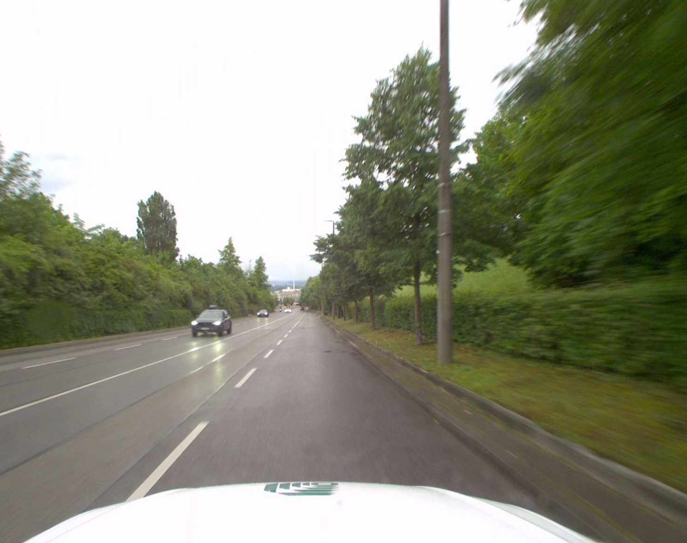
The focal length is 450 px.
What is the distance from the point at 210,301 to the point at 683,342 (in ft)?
166

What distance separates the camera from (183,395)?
8030 millimetres

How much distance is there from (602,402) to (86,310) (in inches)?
956

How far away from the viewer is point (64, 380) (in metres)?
9.67

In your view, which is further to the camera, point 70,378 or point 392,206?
point 392,206

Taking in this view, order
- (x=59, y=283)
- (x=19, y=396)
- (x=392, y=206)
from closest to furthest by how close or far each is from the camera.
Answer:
(x=19, y=396) → (x=392, y=206) → (x=59, y=283)

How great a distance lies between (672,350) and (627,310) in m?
0.69

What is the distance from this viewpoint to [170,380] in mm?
9883

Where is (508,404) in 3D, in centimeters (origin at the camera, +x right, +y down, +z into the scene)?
(200, 164, 576)

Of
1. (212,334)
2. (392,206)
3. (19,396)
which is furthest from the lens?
(212,334)

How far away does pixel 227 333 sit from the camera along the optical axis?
2992 cm

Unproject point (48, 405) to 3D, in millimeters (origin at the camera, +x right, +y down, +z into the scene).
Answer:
(-5012, 2227, 7011)

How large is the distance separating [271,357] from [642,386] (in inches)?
446

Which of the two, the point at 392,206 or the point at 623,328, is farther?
the point at 392,206

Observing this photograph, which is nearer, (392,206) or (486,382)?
(486,382)

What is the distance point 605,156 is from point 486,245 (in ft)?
28.0

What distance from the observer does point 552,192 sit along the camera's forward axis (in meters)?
4.62

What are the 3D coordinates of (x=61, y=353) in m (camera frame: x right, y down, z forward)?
(-10.97, 3.11, 16.29)

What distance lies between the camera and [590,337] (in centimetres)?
660

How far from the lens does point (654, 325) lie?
536 cm

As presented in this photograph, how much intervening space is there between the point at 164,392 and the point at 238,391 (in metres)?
1.44

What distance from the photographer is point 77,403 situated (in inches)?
287

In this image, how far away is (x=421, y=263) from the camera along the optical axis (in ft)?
41.3
